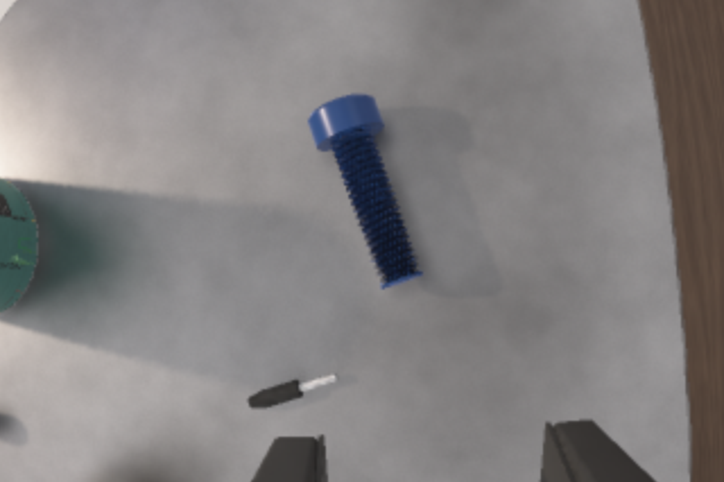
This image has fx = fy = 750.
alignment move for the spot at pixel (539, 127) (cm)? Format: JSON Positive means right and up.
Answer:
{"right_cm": 7.0, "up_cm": 1.0}
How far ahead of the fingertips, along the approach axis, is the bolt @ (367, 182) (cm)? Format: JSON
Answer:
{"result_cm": 20.9}
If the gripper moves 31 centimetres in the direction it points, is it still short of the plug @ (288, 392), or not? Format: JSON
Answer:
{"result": false}
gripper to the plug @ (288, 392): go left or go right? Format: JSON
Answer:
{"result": "left"}
